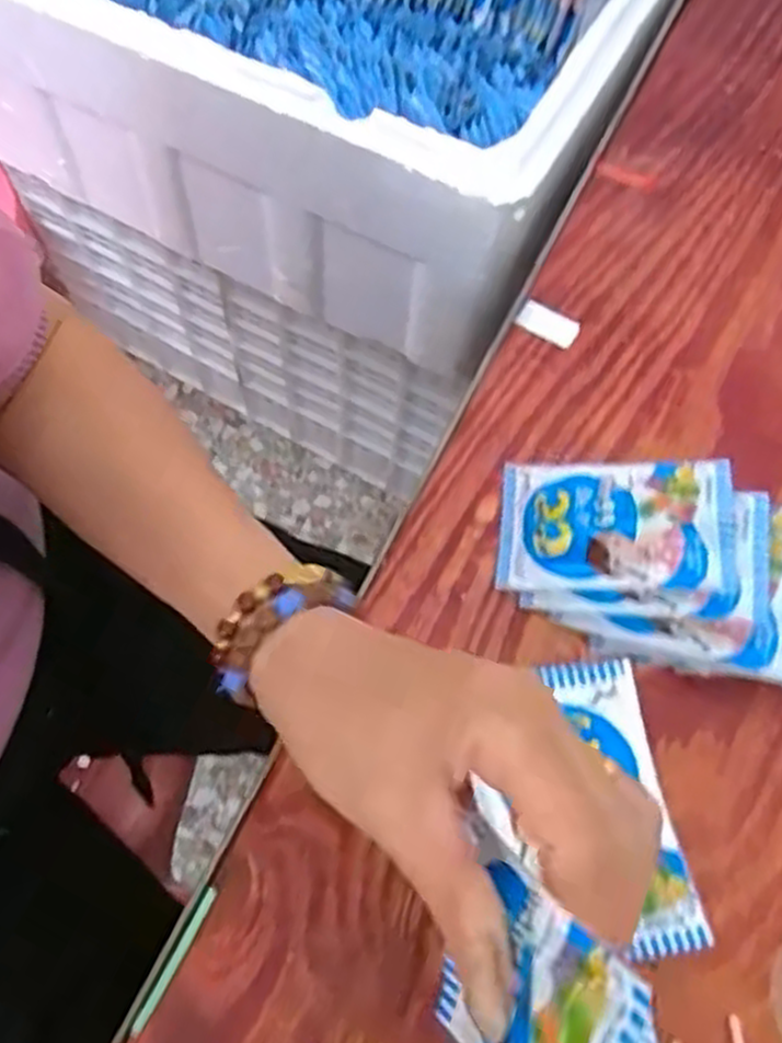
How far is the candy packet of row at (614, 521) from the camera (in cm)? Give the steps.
Edges: (499, 525), (734, 529)
Actual size ~ 10.9 cm
Apparent size = sqrt((734 - 499)**2 + (529 - 525)**2) = 235 px
Focal length ~ 840 px
Distance = focal length * actual size / apparent size = 840 * 10.9 / 235 = 39.0 cm
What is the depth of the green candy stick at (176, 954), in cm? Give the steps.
Edges: (213, 886), (133, 1037)
Actual size ~ 6.9 cm
Apparent size = sqrt((213 - 133)**2 + (1037 - 886)**2) = 171 px
Distance = focal length * actual size / apparent size = 840 * 6.9 / 171 = 33.9 cm
